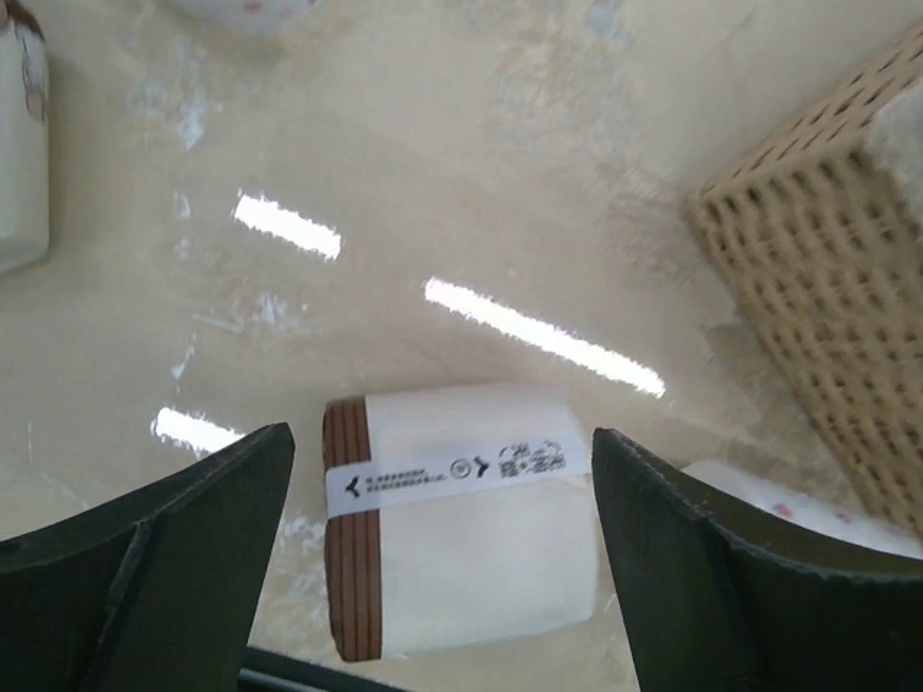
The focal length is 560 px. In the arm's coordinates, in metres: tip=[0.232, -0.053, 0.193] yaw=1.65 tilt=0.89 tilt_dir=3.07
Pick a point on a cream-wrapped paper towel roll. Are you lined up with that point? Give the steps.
Cream-wrapped paper towel roll: pixel (463, 511)
Going straight down, the gripper lands at: (408, 415)
Offset right in the picture ≈ 0.020 m
Offset up in the picture ≈ -0.036 m
Picture right, in the arm's axes = (cos(yaw), sin(yaw)) = (cos(1.65), sin(1.65)) = (-0.079, 0.997)
Picture up, in the arm's axes = (-sin(yaw), cos(yaw)) = (-0.997, -0.079)
Move = offset right × picture right + offset up × picture up = 0.020 × (-0.079, 0.997) + (-0.036) × (-0.997, -0.079) = (0.034, 0.023) m
Goal = tip + move = (0.232, -0.053) + (0.034, 0.023) = (0.266, -0.030) m
Distance to move = √(0.034² + 0.023²) = 0.041 m
Lined up (within 0.02 m)? 0.041 ≥ 0.02, so no
